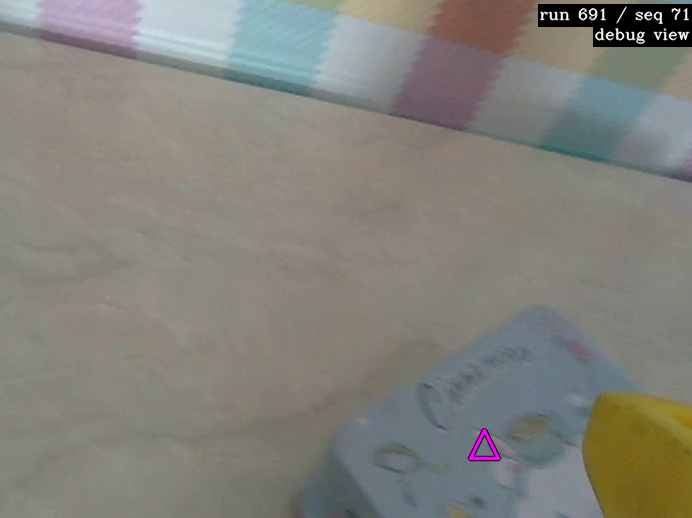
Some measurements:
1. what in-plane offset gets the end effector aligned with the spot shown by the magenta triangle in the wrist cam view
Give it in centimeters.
right by 9.5 and down by 14.7
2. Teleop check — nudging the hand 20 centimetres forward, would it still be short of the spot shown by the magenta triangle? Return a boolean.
false
